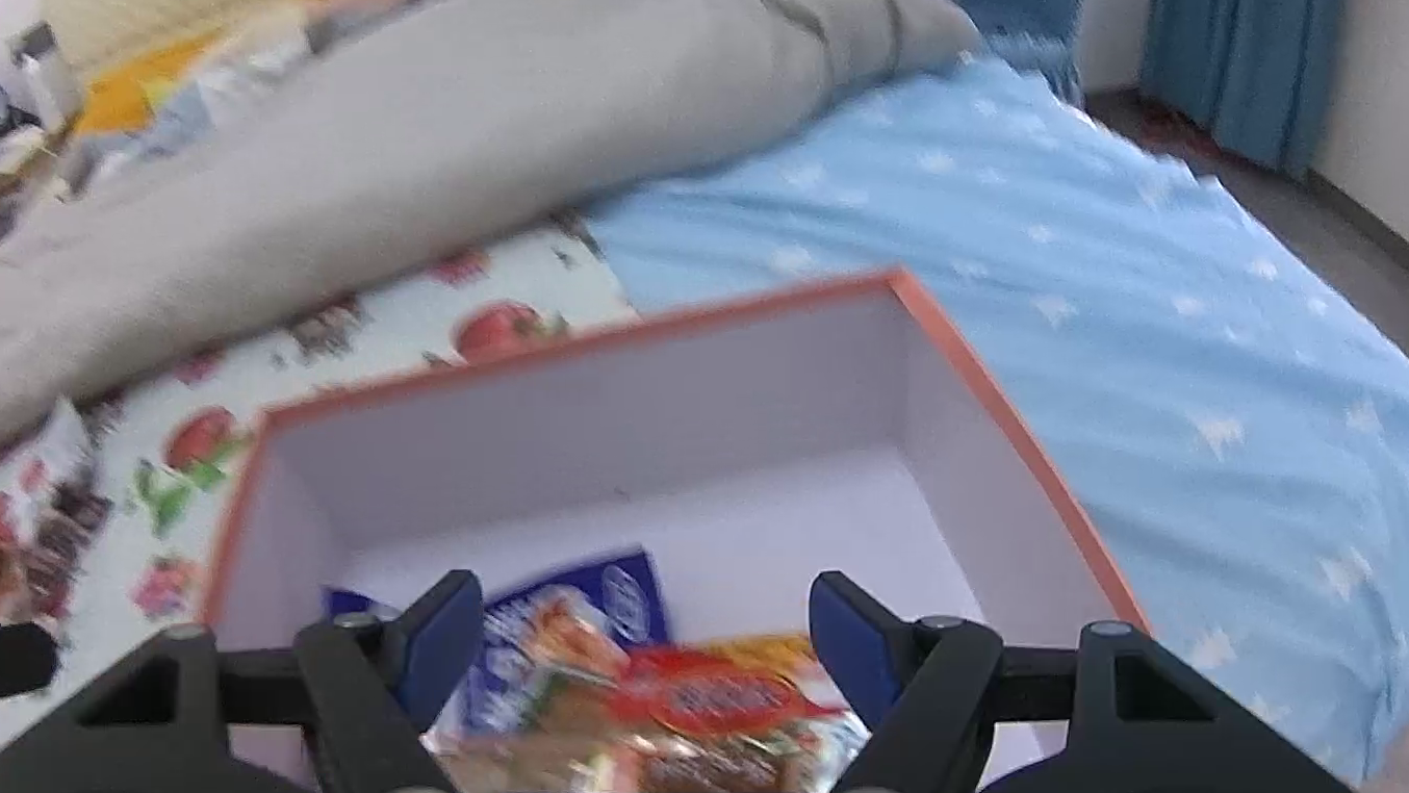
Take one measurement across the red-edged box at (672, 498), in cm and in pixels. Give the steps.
Real size ≈ 15.6 cm
Opposite edges: (672, 313), (673, 632)
Size in the image = √((673 − 672)² + (632 − 313)²) = 319 px
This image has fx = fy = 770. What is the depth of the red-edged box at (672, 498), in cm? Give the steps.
Depth = focal length × real size / size in the image = 770 × 15.6 / 319 = 37.7 cm
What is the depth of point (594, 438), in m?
0.398
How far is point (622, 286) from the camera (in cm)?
58.3
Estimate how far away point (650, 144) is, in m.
0.669
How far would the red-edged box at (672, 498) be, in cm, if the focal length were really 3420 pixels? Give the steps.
Depth = focal length × real size / size in the image = 3420 × 15.6 / 319 = 167.2 cm
